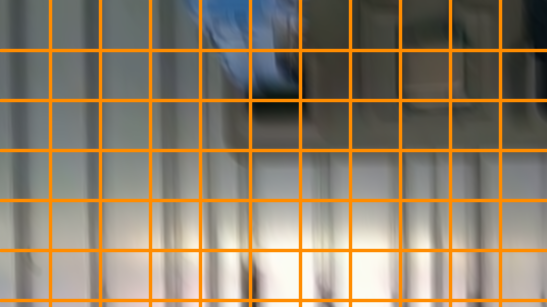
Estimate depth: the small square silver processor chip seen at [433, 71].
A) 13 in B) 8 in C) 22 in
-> A) 13 in
